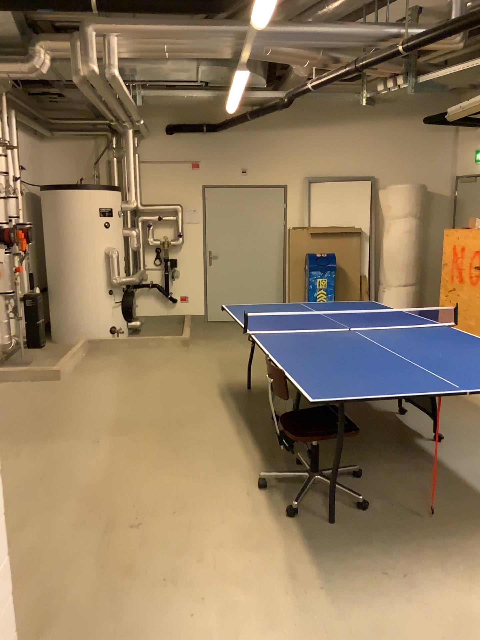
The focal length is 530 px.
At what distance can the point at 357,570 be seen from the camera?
2.37 metres

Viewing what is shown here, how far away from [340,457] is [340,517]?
2.37ft

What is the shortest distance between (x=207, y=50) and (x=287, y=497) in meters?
3.72

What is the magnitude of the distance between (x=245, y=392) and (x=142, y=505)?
190cm

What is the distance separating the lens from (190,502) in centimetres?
294

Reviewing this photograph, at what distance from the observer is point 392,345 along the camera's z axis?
131 inches

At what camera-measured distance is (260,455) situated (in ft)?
11.5

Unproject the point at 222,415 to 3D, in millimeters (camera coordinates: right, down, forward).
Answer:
(-129, 801, 4188)

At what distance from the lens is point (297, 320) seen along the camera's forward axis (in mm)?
3764

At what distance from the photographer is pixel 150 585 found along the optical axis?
2277 millimetres

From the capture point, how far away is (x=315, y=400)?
97.2 inches

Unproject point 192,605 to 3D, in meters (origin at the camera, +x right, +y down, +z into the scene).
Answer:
(-0.19, 1.18, 2.16)

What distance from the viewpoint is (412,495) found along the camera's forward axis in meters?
3.00

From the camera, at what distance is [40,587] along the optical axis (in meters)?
2.27

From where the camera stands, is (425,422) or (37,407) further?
(37,407)

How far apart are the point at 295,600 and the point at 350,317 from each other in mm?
2087

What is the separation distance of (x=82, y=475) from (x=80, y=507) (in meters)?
0.37

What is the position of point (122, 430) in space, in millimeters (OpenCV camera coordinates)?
(-853, 857, 3906)

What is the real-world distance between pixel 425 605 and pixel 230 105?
4257mm

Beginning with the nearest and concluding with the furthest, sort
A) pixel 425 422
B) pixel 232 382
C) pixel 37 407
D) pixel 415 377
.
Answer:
pixel 415 377 < pixel 425 422 < pixel 37 407 < pixel 232 382

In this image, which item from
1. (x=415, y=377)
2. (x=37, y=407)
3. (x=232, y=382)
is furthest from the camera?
(x=232, y=382)

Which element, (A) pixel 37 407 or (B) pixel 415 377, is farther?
(A) pixel 37 407
